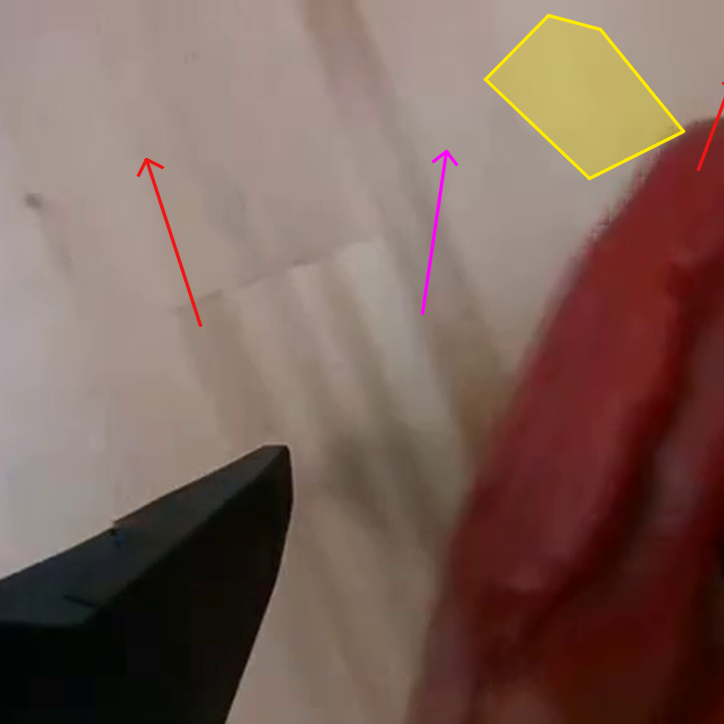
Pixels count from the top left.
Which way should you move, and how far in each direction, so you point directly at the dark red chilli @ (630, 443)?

Needs 1.3 cm right and 1.8 cm up to point at the dark red chilli @ (630, 443).

